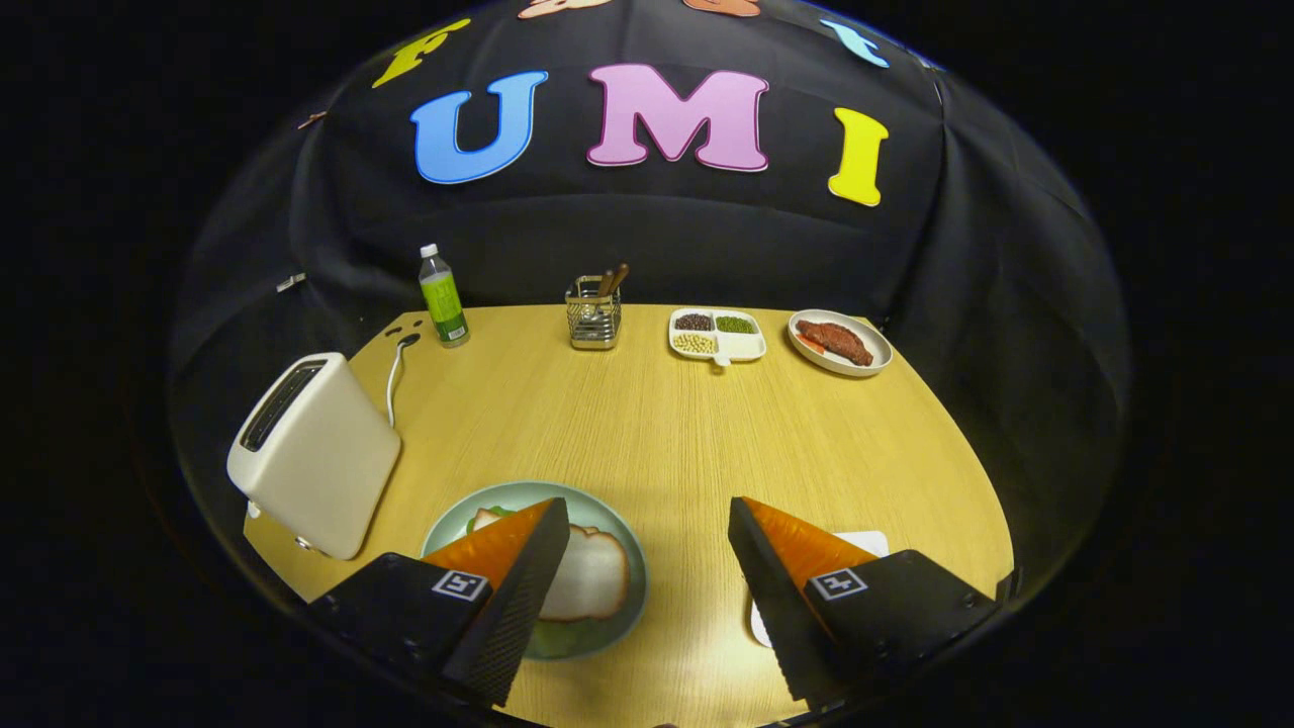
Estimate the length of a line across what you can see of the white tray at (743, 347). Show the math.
Physical size ≈ 16.1 cm
Edge pixels: (667, 335), (764, 340)
Apparent size = √((764 − 667)² + (340 − 335)²) = 97 px
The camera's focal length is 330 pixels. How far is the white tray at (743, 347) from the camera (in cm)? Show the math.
Depth = focal length × physical size ÷ apparent size = 330 × 16.1 ÷ 97 = 54.8 cm
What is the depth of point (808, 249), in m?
0.63
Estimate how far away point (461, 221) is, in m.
0.56
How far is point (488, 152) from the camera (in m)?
0.45
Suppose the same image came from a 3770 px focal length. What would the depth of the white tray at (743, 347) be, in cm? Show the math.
Depth = focal length × physical size ÷ apparent size = 3770 × 16.1 ÷ 97 = 625.7 cm
